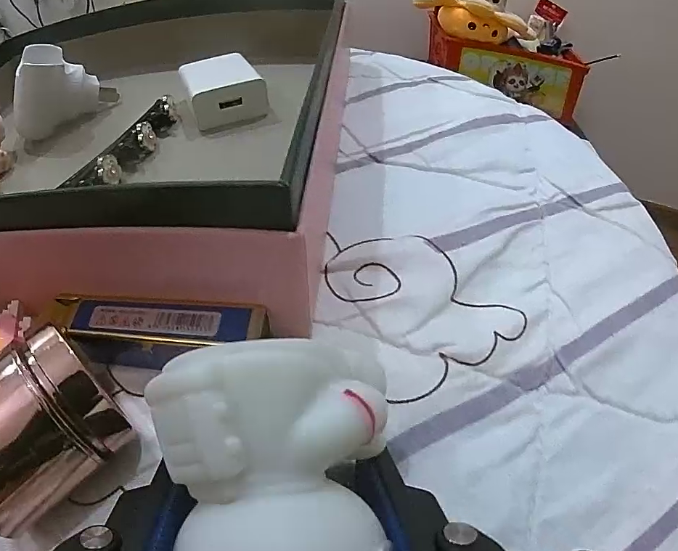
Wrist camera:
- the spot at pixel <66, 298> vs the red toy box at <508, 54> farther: The red toy box at <508, 54>
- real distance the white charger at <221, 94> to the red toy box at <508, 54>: 810 mm
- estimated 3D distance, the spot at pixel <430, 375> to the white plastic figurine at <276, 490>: 72 mm
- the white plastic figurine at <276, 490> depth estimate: 75 mm
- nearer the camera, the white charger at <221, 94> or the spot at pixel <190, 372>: The spot at pixel <190, 372>
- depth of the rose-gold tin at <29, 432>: 84 mm
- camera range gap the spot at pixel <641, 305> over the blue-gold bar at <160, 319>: 28 mm
